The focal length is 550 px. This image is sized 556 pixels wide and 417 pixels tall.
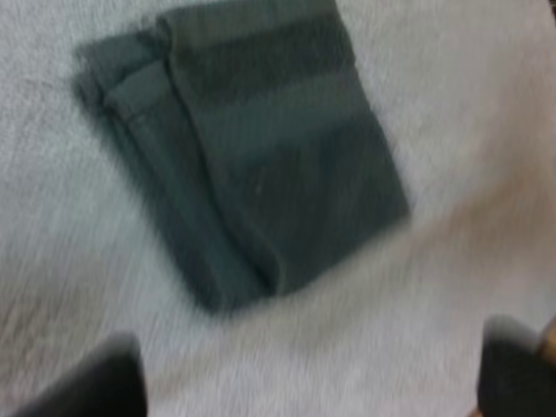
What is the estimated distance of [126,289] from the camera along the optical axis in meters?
0.221

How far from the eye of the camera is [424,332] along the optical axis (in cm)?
32.2

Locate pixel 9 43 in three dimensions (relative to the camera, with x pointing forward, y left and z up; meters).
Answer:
(0.215, 0.102, 0.063)

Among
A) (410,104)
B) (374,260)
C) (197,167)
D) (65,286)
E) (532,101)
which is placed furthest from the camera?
(532,101)

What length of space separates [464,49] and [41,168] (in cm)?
30.2

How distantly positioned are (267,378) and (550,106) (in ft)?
1.131

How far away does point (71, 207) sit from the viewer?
215 mm

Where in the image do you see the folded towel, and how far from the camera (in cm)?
(247, 146), 26.0 cm

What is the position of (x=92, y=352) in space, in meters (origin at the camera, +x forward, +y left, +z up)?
(0.209, 0.069, -0.054)

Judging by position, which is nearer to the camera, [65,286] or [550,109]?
[65,286]

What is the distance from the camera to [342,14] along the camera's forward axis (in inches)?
12.87

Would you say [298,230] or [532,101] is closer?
[298,230]

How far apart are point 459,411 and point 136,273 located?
0.219 metres

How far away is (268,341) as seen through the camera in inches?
10.08

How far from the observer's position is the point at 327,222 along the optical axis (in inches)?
11.22

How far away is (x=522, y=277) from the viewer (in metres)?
0.394

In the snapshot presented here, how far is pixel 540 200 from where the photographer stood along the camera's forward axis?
42.4 cm

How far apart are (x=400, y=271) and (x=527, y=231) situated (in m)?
0.143
